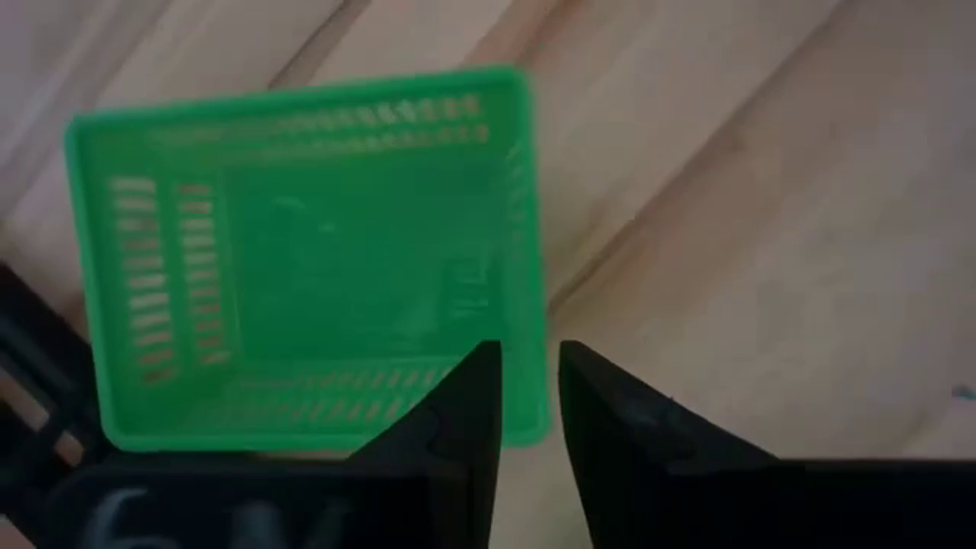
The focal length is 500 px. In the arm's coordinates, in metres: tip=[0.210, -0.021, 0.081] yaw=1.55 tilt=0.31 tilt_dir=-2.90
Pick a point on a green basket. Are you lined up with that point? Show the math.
Green basket: pixel (307, 220)
Going straight down, the gripper lands at: (536, 315)
Offset right in the image ≈ -0.095 m
Offset up in the image ≈ 0.040 m
Image right, in the arm's axes = (cos(yaw), sin(yaw)) = (cos(1.55), sin(1.55)) = (0.021, 1.000)
Image up, in the arm's axes = (-sin(yaw), cos(yaw)) = (-1.000, 0.021)
Move = offset right × image right + offset up × image up = -0.095 × (0.021, 1.000) + 0.040 × (-1.000, 0.021) = (-0.042, -0.094) m
Target = tip + move = (0.210, -0.021) + (-0.042, -0.094) = (0.168, -0.115) m
Distance to move = √((-0.042)² + (-0.094)²) = 0.103 m
Lined up (within 0.02 m)? 0.103 ≥ 0.02, so no
